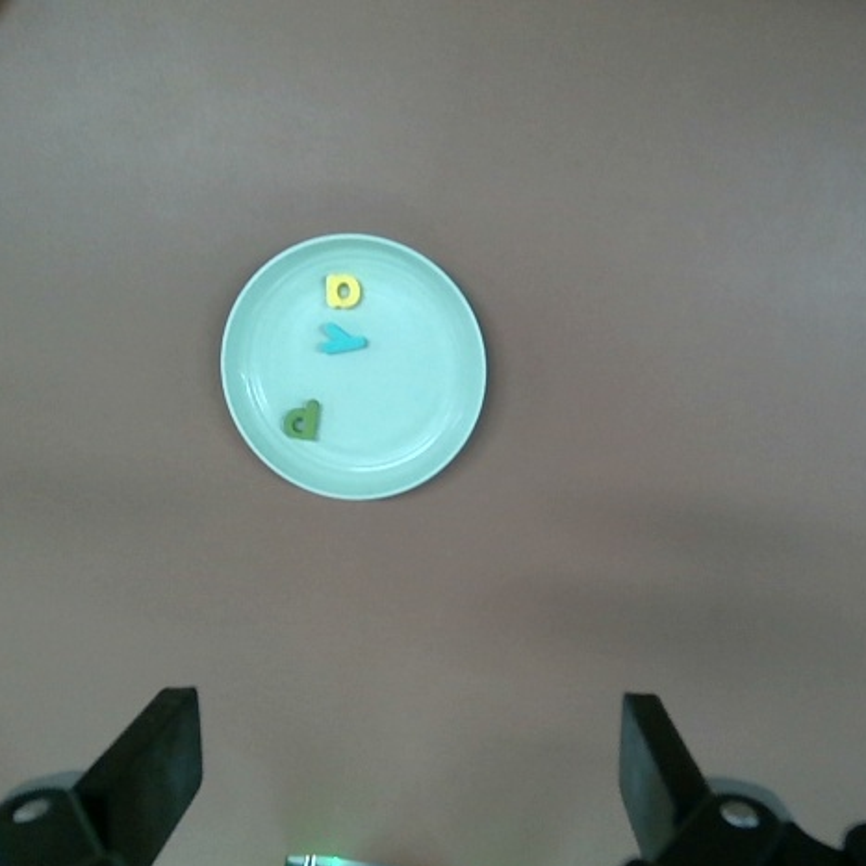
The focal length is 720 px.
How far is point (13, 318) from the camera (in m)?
0.555
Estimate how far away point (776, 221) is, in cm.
54.0
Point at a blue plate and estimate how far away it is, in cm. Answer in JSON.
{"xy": [355, 388], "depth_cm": 56.1}
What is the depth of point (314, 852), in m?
0.659
